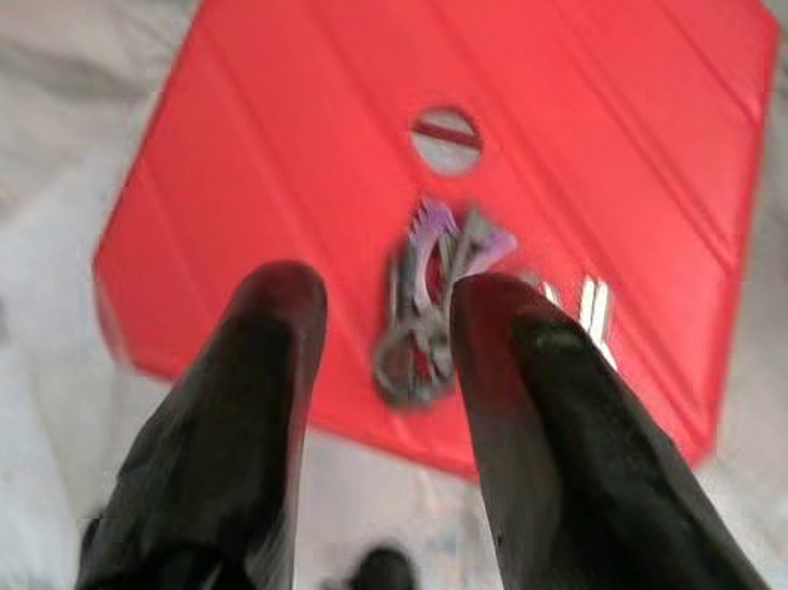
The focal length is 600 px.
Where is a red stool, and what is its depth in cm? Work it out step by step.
Position in the image: (481, 153)
Opposite edges: (151, 123), (745, 242)
Span in pixels = √((745 − 151)² + (242 − 123)²) = 606 px
Actual span ≈ 26.0 cm
Depth = focal length × actual span ÷ span in pixels = 600 × 26.0 ÷ 606 = 25.7 cm
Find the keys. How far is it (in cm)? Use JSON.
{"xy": [426, 295], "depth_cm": 23.5}
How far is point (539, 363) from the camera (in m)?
0.07
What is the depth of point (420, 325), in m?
0.23
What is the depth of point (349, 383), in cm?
23.5
